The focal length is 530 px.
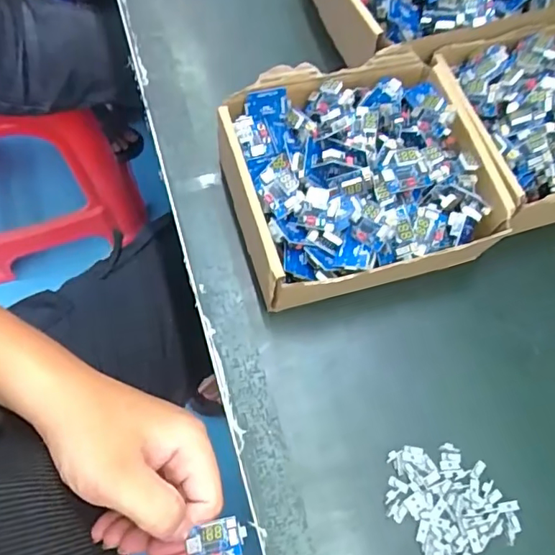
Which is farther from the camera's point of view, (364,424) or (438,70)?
(438,70)

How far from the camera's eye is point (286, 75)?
35.7 centimetres

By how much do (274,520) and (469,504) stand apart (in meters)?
0.115

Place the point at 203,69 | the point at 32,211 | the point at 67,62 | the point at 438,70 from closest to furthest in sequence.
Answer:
the point at 438,70
the point at 203,69
the point at 67,62
the point at 32,211

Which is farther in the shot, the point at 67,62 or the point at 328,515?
the point at 67,62

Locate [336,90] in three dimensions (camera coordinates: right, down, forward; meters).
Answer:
(0.040, -0.126, 0.357)

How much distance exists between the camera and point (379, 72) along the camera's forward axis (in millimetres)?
374

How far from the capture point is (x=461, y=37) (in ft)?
1.260

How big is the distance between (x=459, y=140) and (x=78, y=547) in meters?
0.362

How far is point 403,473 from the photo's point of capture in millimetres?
315

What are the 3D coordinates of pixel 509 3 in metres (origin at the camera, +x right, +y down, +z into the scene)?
(0.176, -0.208, 0.400)

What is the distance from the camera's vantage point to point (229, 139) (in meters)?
0.346

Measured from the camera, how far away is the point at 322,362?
0.342 meters

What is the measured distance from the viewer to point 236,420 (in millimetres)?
324

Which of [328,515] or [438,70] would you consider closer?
[328,515]

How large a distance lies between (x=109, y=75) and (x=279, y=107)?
0.545m

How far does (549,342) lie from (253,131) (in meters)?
0.249

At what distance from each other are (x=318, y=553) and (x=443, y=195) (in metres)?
0.227

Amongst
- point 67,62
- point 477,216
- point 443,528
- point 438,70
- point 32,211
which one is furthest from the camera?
point 32,211

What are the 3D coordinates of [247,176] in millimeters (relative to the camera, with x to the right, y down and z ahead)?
(-19, -65, 341)

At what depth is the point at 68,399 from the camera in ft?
0.984

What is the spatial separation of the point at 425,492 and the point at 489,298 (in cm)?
14.1

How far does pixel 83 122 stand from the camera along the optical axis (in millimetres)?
1017
